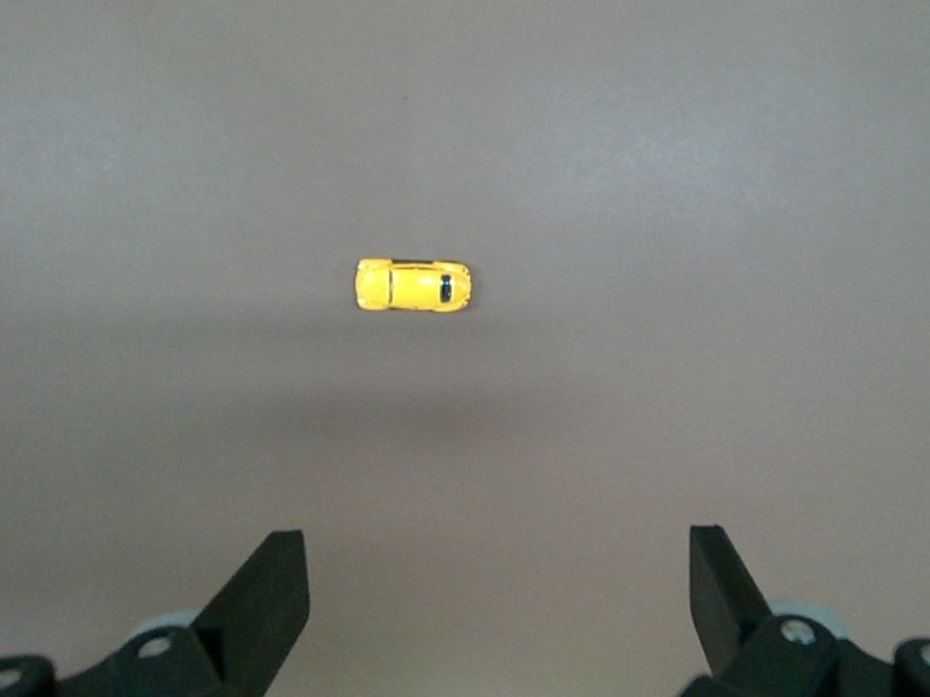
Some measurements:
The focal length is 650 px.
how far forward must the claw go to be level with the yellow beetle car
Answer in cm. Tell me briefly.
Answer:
42.2 cm in the pointing direction.
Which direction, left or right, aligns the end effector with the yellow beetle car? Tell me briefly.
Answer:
Left for the yellow beetle car.
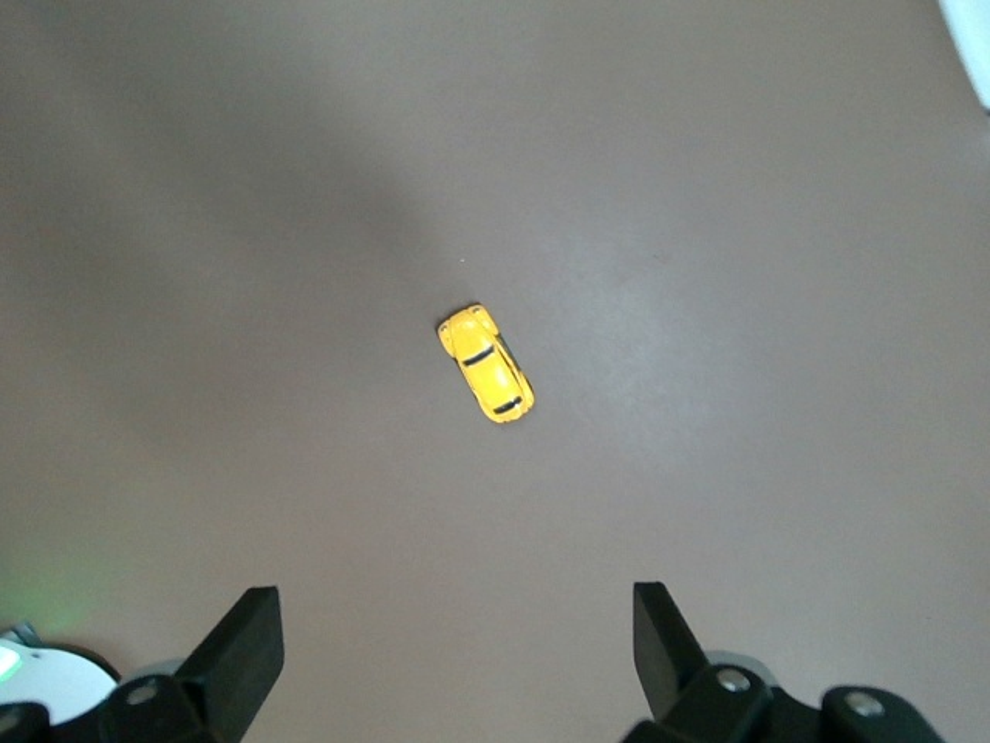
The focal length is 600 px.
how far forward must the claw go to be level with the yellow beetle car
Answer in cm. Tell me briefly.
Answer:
33.1 cm in the pointing direction.
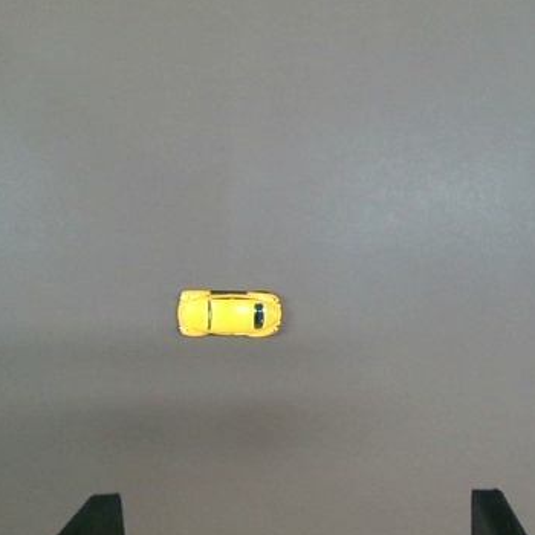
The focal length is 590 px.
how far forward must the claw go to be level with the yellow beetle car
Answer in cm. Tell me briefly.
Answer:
42.3 cm in the pointing direction.
